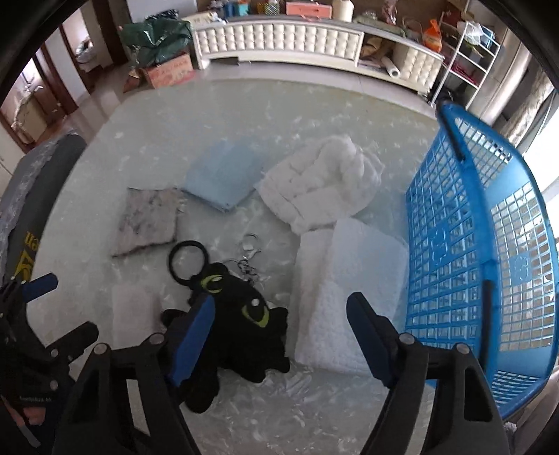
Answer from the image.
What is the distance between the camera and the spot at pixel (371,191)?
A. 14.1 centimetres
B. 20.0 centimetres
B
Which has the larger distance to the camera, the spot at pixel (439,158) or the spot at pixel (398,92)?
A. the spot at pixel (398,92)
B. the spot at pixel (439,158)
A
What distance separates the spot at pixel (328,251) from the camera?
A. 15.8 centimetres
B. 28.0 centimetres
A
